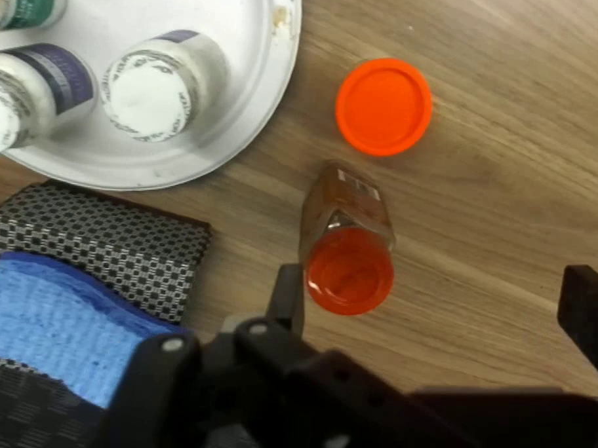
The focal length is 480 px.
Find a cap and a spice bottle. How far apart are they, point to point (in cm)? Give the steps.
Cap: at (383, 103), depth ≈ 25.6 cm
Spice bottle: at (348, 239), depth ≈ 22.9 cm
Offset in the image plane ≈ 7.4 cm
Depth offset = 25.6 − 22.9 = 2.7 cm
Total distance = √(offset in the image plane² + depth offset²) = √(7.4² + 2.7²) = 7.9 cm
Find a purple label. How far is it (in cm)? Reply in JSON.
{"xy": [59, 67], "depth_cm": 25.7}
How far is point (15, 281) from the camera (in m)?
0.254
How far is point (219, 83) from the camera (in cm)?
26.6
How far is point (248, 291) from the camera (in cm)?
36.6
